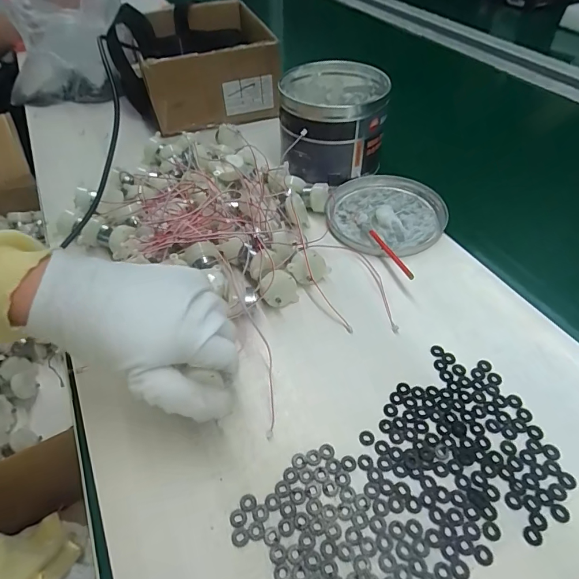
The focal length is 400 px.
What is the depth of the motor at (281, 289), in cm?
36.4
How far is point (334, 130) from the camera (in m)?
0.452
